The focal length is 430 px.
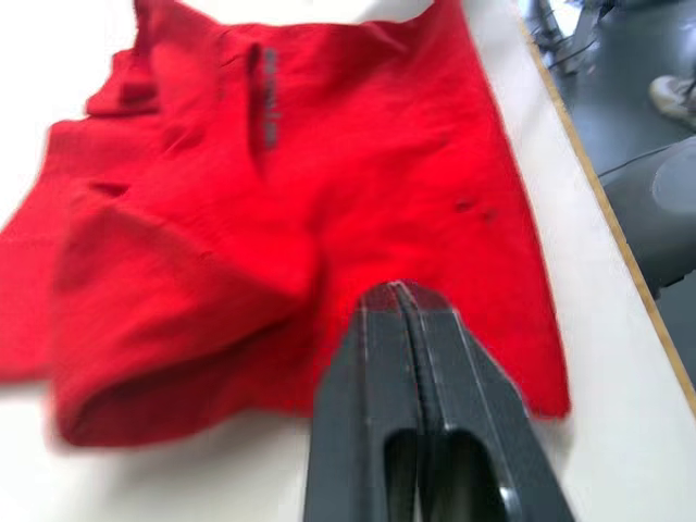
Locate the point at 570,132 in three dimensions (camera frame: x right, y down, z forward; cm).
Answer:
(9.3, -5.3, 17.5)

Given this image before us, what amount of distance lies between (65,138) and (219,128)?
0.314ft

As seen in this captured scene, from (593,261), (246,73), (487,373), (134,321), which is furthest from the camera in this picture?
(246,73)

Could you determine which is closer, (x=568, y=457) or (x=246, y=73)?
(x=568, y=457)

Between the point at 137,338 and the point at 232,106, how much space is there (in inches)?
4.68

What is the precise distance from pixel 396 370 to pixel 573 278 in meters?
0.095

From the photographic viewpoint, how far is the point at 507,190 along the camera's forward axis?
0.144 metres

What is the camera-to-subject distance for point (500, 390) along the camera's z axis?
0.200 ft

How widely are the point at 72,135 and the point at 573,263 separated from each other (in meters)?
0.228

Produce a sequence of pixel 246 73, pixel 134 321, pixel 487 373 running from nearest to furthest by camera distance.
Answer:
pixel 487 373 → pixel 134 321 → pixel 246 73

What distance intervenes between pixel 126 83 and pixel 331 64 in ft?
0.338

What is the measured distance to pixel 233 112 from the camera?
176 mm

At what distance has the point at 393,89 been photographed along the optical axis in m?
0.190

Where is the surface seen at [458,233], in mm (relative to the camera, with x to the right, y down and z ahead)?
(35, -8, 132)

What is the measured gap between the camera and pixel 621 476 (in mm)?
100

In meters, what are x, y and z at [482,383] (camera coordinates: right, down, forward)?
(0.020, 0.018, 0.061)

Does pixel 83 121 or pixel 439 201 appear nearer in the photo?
pixel 439 201

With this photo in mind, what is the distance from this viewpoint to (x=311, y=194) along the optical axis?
0.149 metres

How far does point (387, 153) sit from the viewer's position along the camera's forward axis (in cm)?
15.9

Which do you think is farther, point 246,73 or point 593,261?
point 246,73

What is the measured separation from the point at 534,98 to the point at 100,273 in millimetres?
188

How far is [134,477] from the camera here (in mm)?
110

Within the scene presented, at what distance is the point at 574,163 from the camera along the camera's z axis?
0.164 m
